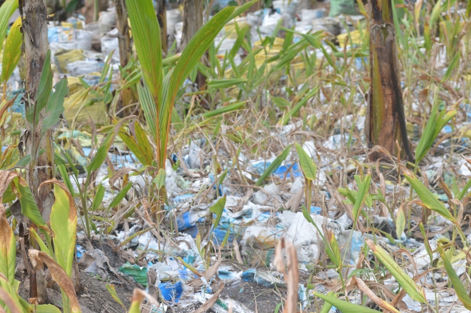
**Question:** How far is the grass blade seen at x=398, y=273 from me, looking through this camera?
1: 19.25 m
2: 2.25 m
3: 4.60 m
4: 9.41 m
**Answer:** 2

**Question:** How far is the green leaf seen at x=63, y=227 from me, looking through this camera?
1: 2.19 m
2: 4.66 m
**Answer:** 1

**Question:** How far is the green plastic scrap seen at x=135, y=272 from me, looking through this camera?
1: 5.36 m
2: 2.81 m
3: 10.21 m
**Answer:** 2

